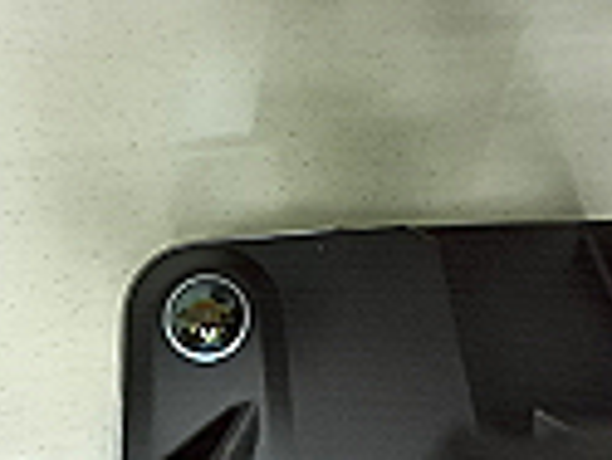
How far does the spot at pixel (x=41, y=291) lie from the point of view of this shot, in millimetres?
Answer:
537 millimetres
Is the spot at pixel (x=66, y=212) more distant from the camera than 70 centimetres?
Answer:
no
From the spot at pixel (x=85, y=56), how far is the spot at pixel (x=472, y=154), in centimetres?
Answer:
58.1 centimetres
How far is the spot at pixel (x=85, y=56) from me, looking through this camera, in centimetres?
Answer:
61.8 centimetres
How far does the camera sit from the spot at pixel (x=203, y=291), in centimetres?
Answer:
28.0 centimetres
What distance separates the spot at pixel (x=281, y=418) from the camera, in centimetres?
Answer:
27.7 centimetres
